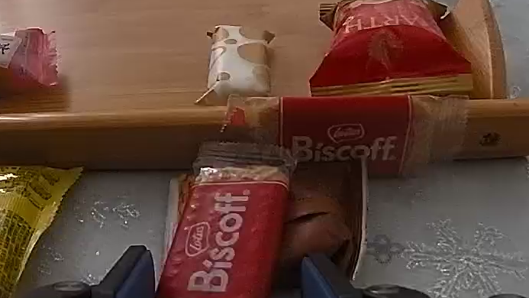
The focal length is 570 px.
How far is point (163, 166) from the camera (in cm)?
21.8
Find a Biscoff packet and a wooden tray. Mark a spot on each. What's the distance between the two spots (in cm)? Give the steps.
Biscoff packet: pixel (217, 271), depth ≈ 15.1 cm
Wooden tray: pixel (133, 6), depth ≈ 33.5 cm
Gap across the image ≈ 12.3 cm
Depth gap = 33.5 - 15.1 = 18.4 cm
Straight-line distance = sqrt(gap across the image^2 + depth gap^2) = sqrt(12.3^2 + 18.4^2) = 22.1 cm
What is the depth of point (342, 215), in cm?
18.2
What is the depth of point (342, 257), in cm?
17.4
